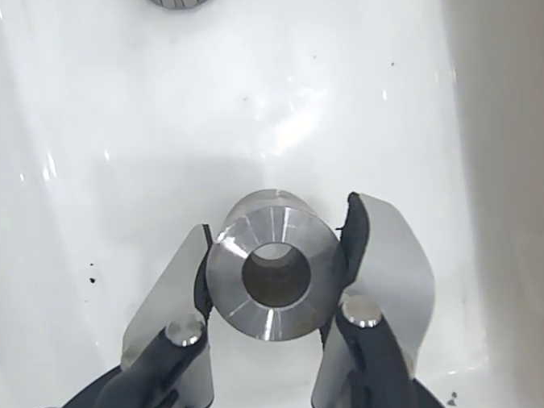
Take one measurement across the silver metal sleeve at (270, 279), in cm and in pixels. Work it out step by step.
Physical size ≈ 4.0 cm
Endpoints: (244, 333), (308, 205)
Size in pixels = √((308 − 244)² + (333 − 205)²) = 143 px
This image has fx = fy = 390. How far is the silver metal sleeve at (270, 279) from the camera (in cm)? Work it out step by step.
Distance from the camera = focal length × physical size / size in pixels = 390 × 4.0 / 143 = 10.9 cm
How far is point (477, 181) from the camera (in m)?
0.150
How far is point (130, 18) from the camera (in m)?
0.144
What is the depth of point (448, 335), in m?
0.166
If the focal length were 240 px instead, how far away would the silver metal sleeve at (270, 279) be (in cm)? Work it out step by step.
Distance from the camera = focal length × physical size / size in pixels = 240 × 4.0 / 143 = 6.7 cm
